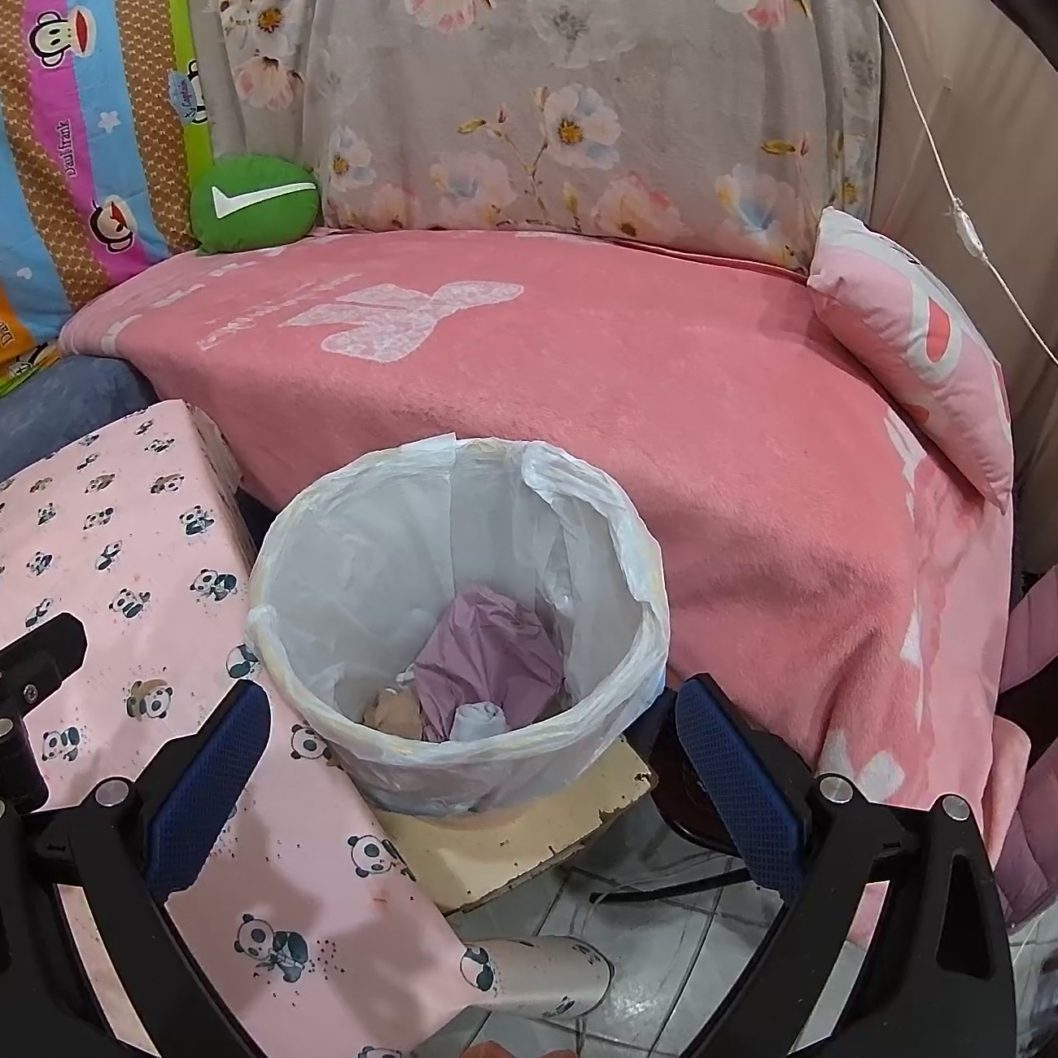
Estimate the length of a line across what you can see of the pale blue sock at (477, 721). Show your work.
Physical size ≈ 4.2 cm
Edges: (452, 725), (505, 718)
Apparent size = √((505 − 452)² + (725 − 718)²) = 53 px
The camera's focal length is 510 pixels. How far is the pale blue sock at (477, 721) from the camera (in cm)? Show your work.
Depth = focal length × physical size / apparent size = 510 × 4.2 / 53 = 40.4 cm
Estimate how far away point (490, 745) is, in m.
0.205
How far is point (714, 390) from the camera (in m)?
0.387
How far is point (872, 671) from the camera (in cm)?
25.6
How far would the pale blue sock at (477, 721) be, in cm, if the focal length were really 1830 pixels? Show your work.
Depth = focal length × physical size / apparent size = 1830 × 4.2 / 53 = 145.0 cm
